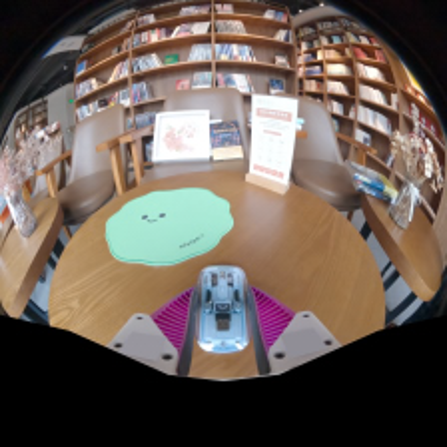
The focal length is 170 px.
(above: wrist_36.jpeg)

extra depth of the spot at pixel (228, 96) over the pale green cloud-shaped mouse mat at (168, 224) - 51.1 centimeters.
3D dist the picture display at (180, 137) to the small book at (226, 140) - 24.0 centimeters.
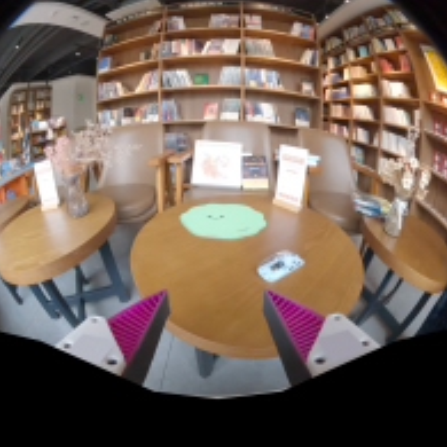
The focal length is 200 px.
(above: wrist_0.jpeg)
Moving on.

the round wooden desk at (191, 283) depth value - 37.4 centimeters.
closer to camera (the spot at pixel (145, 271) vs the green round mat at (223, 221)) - The spot at pixel (145, 271).
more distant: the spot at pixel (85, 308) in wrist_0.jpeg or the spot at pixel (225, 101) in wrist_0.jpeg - The spot at pixel (225, 101) in wrist_0.jpeg.
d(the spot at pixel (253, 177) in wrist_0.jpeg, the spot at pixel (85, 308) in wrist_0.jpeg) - 120.4 centimeters.
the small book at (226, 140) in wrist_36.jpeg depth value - 82.0 centimeters.
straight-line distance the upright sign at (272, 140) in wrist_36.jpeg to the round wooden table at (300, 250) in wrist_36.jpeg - 24.0 centimeters.
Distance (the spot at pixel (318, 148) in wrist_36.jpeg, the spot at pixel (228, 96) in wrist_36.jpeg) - 63.5 centimeters.
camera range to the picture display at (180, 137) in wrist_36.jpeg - 81.1 centimeters.
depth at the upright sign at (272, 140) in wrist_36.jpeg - 34.2 centimeters.
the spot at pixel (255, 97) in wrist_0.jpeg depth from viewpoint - 197.9 centimeters.
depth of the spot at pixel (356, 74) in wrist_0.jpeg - 191.4 centimeters.
